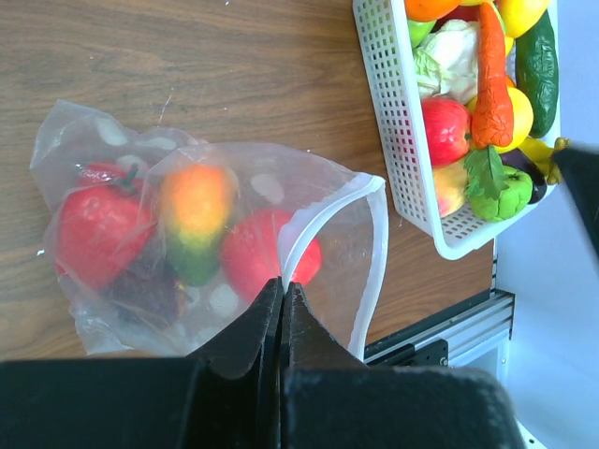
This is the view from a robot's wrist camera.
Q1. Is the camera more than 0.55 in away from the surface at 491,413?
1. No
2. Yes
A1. 2

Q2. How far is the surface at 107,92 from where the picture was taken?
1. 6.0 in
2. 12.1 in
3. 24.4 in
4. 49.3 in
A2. 2

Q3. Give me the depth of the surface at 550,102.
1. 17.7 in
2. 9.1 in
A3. 1

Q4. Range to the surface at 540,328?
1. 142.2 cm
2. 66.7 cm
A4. 2

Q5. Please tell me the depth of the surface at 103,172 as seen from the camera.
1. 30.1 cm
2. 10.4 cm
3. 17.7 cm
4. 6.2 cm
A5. 1

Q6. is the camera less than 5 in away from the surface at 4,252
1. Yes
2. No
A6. 2

